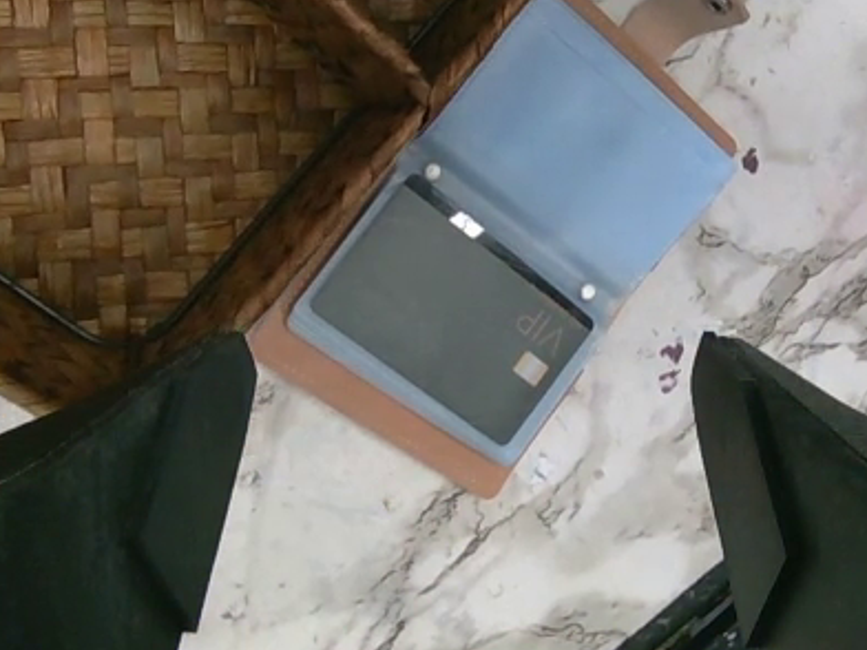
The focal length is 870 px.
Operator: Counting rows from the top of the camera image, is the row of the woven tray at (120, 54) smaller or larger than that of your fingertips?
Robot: smaller
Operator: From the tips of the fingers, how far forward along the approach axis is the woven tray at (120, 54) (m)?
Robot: approximately 0.120 m
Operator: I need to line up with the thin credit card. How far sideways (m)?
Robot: left by 0.020 m
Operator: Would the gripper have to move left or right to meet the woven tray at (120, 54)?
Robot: left
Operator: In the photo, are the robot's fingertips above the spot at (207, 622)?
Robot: yes
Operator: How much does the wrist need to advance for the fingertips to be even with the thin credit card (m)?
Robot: approximately 0.089 m
